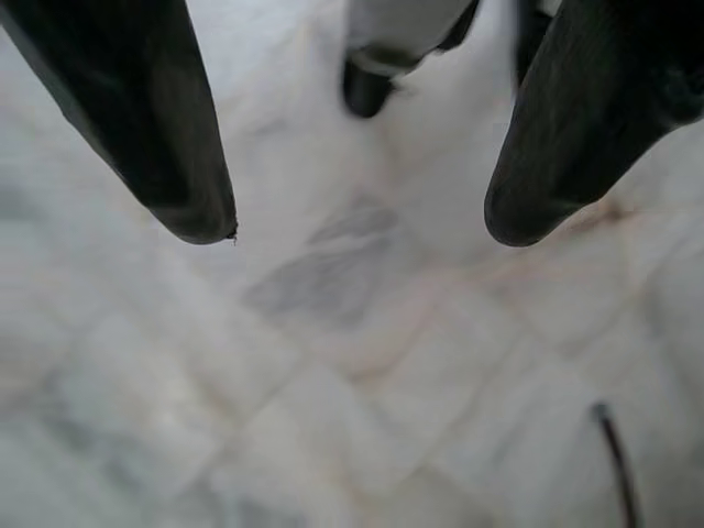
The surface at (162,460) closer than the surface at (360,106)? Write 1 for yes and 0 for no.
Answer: 0
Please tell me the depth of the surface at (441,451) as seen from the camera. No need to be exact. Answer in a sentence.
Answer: In this image, the depth of the surface at (441,451) is roughly 75 cm.
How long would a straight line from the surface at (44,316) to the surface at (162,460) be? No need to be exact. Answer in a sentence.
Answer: The vector from the surface at (44,316) to the surface at (162,460) has a length of 30 cm.
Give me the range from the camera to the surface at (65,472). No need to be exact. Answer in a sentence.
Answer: Measured from the camera, the surface at (65,472) is 74 cm away.
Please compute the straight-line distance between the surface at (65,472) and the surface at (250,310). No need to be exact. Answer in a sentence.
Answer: The distance from the surface at (65,472) to the surface at (250,310) is 46 cm.
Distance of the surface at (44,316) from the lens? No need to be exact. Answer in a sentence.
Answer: In camera coordinates, the surface at (44,316) has a depth of 71 cm.
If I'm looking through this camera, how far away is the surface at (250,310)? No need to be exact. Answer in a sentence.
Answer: In camera coordinates, the surface at (250,310) has a depth of 64 cm.
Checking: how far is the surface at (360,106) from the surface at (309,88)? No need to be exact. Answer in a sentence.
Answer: The straight-line distance between the surface at (360,106) and the surface at (309,88) is 7 cm.
